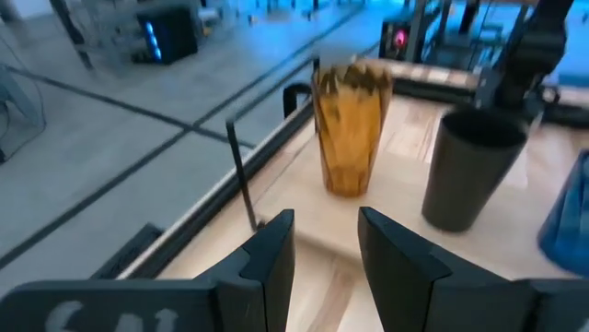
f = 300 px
(1) How far sideways, vertically and forward or back is the amber tumbler at (352, 88) from the tool tip in inches?
Solution: right 2.2, up 1.0, forward 10.7
(2) Exercise: find the lateral displacement from the fingertips to the black cup at (481, 138). I need it in inches.
Solution: right 7.2
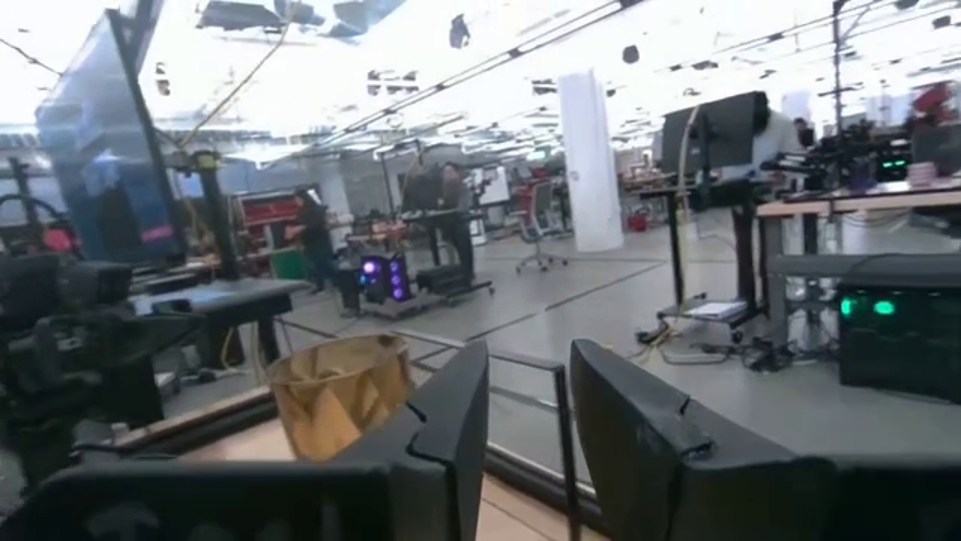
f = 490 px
(3) How far sideways, vertically and forward or back is the amber tumbler at (341, 380) from the tool tip in inches?
Solution: left 3.7, down 4.1, forward 5.8
